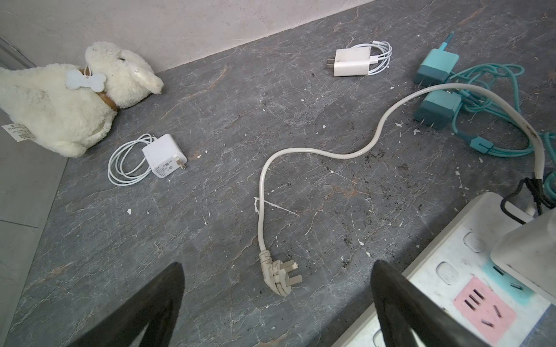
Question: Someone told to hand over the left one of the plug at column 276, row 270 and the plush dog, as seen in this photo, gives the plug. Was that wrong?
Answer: yes

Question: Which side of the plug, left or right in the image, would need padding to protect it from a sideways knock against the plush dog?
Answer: left

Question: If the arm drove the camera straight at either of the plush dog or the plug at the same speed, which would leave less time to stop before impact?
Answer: the plug

